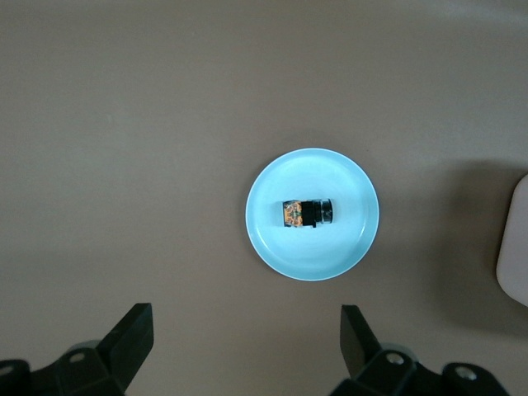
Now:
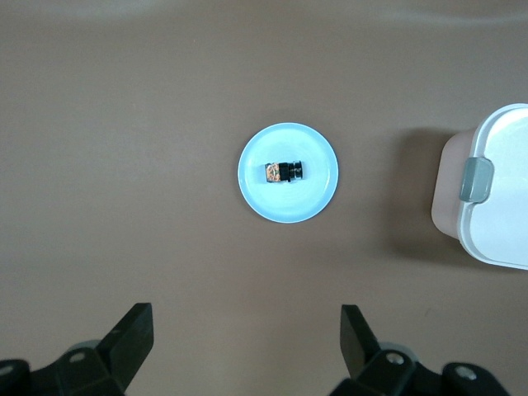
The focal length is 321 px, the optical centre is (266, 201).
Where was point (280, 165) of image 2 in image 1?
[302, 205]
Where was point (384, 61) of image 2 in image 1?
[441, 70]
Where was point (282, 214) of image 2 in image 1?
[302, 269]
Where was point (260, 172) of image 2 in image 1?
[275, 211]
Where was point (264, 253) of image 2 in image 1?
[276, 317]
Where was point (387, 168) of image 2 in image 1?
[440, 210]
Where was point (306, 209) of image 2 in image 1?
[334, 261]
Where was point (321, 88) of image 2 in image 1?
[358, 103]
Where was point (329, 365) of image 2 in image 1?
out of view
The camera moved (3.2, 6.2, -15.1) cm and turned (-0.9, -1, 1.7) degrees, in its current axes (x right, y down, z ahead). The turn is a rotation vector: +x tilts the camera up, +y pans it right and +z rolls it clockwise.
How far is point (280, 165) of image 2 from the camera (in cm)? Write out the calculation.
Match in image 1: (302, 205)
Lens distortion: small
Without the rotation = (302, 205) rotated by (0.9, 1, -1.7) degrees = (308, 199)
Shift in y = 199 − 165 = 34 px
Pixels from centre = 199 − 201 = -2 px
Depth = (focal length × move down − pixels from centre × move ahead) ÷ shift = (321 × 6.2 − (-2) × (-15.1)) ÷ 34 = (1990.2 − 30.2) ÷ 34 = 1960 ÷ 34 = 57.6 cm
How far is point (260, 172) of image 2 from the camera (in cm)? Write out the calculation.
Match in image 1: (275, 211)
Lens distortion: small
Without the rotation = (275, 211) rotated by (0.9, 1, -1.7) degrees = (281, 206)
Shift in y = 206 − 172 = 34 px
Pixels from centre = 206 − 201 = 5 px
Depth = (focal length × move down − pixels from centre × move ahead) ÷ shift = (321 × 6.2 − 5 × (-15.1)) ÷ 34 = (1990.2 − (-75.5)) ÷ 34 = 2065.7 ÷ 34 = 60.8 cm
